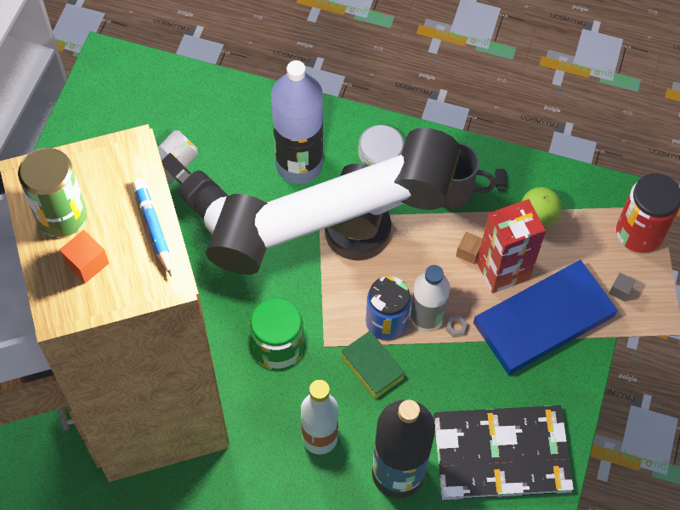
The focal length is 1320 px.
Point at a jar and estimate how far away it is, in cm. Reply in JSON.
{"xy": [388, 308], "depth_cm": 218.6}
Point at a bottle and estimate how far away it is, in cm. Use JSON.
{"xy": [320, 419], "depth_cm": 206.2}
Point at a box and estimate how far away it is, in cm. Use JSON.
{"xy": [510, 246], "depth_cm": 217.0}
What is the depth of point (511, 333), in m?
2.265
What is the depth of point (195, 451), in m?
2.169
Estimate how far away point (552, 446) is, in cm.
219.2
